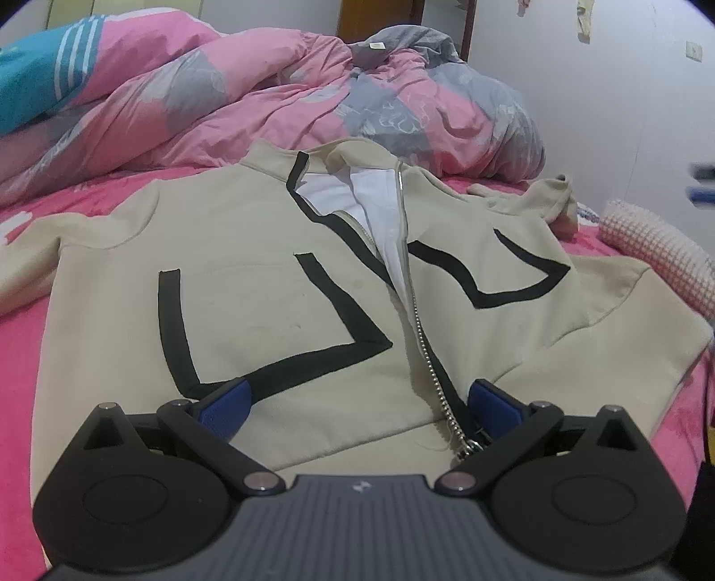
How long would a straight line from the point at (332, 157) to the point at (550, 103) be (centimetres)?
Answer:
151 centimetres
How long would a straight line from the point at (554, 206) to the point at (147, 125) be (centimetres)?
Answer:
66 centimetres
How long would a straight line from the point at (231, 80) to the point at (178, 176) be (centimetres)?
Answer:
23 centimetres
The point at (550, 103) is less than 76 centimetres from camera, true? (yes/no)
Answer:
no
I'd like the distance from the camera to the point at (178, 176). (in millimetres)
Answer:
442 millimetres
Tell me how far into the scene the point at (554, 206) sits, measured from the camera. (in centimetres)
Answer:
39 centimetres
